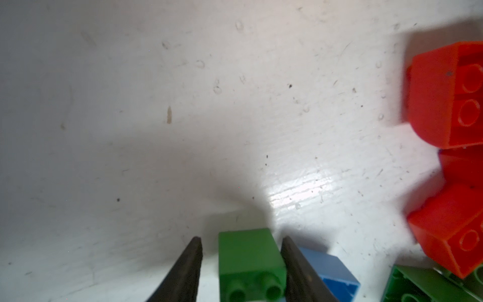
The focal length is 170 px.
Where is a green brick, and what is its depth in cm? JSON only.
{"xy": [252, 268], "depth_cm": 7.6}
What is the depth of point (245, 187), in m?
0.10
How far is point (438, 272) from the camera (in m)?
0.12
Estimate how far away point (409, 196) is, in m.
0.11
